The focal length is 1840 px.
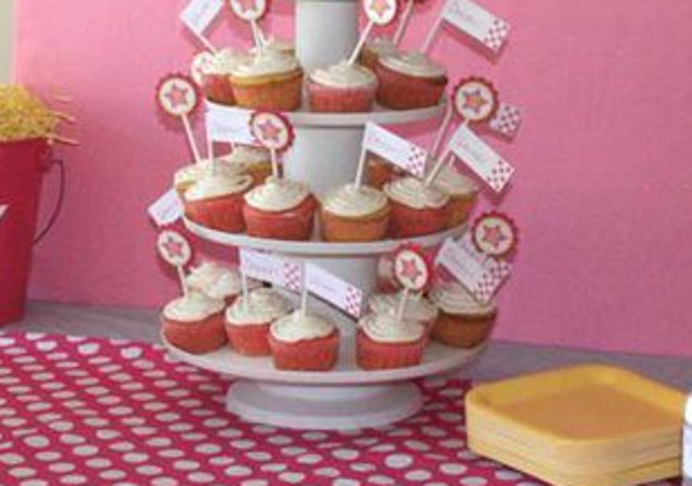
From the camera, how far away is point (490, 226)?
2.30 meters

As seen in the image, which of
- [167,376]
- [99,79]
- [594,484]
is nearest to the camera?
[594,484]

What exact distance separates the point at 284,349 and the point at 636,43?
82 centimetres

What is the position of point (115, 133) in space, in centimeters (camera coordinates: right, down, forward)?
(-38, -18, 298)

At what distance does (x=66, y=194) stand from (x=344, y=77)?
920mm

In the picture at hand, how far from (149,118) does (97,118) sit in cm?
9

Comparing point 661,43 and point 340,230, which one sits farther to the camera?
point 661,43

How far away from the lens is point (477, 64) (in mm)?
2781

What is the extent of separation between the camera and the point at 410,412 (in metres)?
2.32

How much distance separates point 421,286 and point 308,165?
0.75 ft

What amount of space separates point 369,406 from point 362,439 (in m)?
0.05

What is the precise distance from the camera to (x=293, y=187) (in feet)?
7.29

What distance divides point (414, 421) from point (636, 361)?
53 cm

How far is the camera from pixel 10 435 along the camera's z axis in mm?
2234

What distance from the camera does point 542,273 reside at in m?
2.81

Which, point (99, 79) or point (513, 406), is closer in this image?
point (513, 406)

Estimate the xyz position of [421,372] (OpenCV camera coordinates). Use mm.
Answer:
(89, 153, 2214)

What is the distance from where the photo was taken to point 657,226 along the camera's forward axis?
2.74 metres

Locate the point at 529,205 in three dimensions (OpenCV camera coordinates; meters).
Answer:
(0.28, -0.06, 2.80)

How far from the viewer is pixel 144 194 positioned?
9.78ft

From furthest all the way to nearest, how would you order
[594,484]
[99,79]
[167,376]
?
[99,79], [167,376], [594,484]

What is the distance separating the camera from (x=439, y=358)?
88.9 inches
